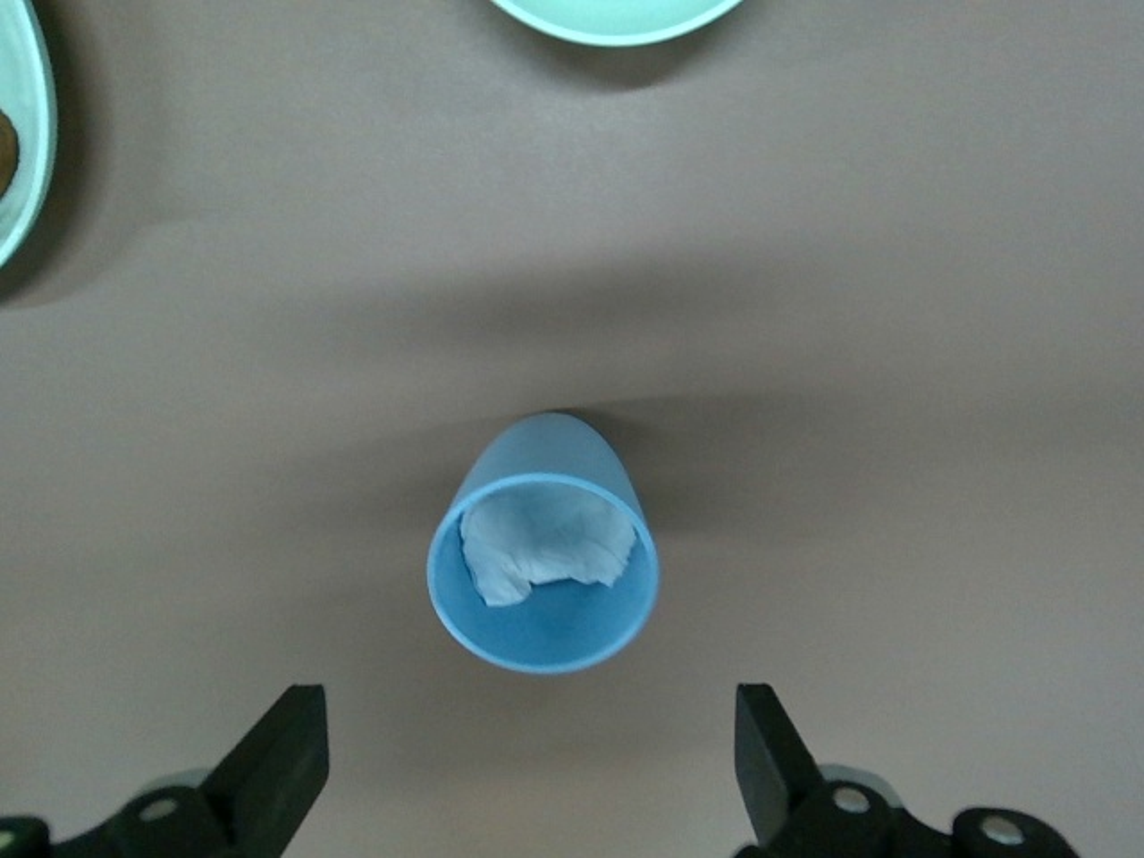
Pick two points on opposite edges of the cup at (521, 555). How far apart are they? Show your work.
Physical size: about 8.0 cm
Opposite edges: (430, 591), (640, 510)
Apparent size = sqrt((640 - 430)^2 + (591 - 510)^2) = 225 px
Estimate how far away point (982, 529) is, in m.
0.35
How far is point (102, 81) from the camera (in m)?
0.27
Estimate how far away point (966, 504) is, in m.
0.35
